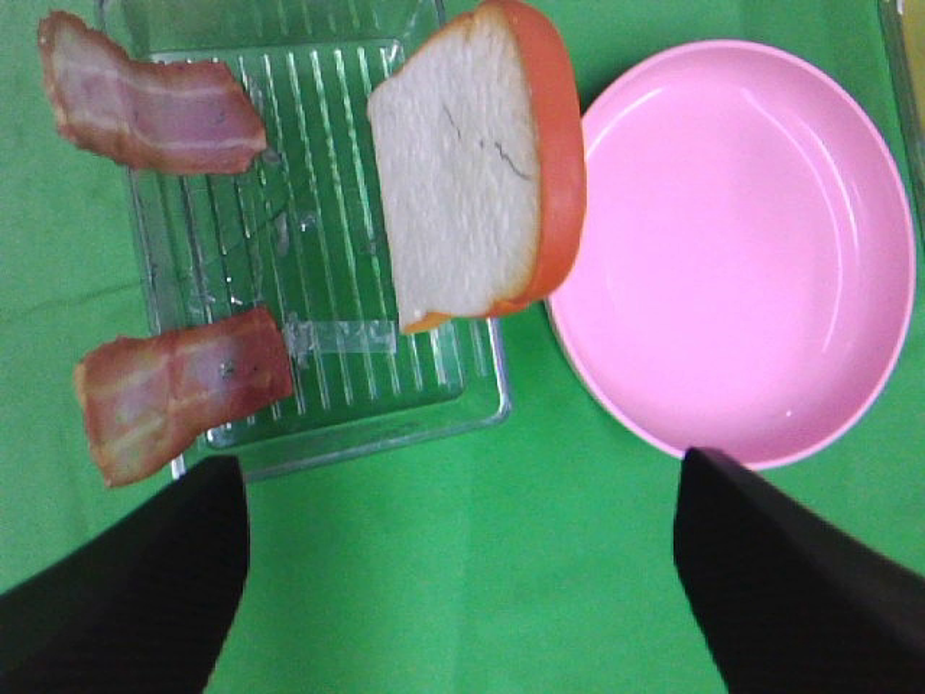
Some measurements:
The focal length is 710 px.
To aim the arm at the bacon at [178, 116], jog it 11.8 centimetres left and 4.3 centimetres up.
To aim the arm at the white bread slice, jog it 0.8 centimetres right and 4.7 centimetres up.
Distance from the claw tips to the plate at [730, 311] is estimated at 29.8 centimetres.
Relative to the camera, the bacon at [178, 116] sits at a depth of 30.9 centimetres.
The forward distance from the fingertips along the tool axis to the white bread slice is 15.0 centimetres.
